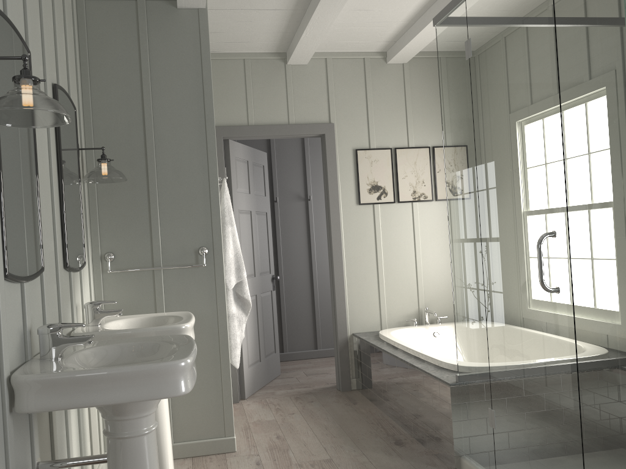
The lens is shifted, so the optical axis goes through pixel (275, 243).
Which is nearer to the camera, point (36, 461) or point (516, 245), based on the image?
point (36, 461)

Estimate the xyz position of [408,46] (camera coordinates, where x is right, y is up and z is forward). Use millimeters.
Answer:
(1021, 1507, 4145)

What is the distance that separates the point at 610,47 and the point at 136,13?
8.29 feet

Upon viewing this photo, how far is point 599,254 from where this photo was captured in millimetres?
1776

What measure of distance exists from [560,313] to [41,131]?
2.13 m

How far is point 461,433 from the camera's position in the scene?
9.14ft

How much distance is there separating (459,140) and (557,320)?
102 cm

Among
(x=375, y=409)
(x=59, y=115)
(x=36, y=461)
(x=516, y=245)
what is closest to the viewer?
(x=59, y=115)

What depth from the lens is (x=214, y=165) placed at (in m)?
3.26

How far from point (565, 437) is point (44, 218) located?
7.08 ft

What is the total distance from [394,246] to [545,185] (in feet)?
8.20

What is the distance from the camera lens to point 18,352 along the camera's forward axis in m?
1.73

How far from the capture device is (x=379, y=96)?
177 inches

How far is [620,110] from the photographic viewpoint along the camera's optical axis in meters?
1.66

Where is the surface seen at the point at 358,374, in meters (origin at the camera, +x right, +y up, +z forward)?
(0.67, -1.06, 4.35)

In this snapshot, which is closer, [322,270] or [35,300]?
[35,300]

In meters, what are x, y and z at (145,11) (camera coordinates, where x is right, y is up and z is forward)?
(-0.77, 1.37, 3.20)

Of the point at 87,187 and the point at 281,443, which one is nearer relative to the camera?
the point at 87,187

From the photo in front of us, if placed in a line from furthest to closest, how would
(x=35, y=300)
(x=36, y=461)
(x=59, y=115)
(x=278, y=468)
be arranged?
(x=278, y=468)
(x=35, y=300)
(x=36, y=461)
(x=59, y=115)

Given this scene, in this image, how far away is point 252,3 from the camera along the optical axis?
11.3 feet

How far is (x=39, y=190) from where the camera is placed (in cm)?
202

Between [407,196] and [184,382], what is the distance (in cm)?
327

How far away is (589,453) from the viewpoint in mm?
1880
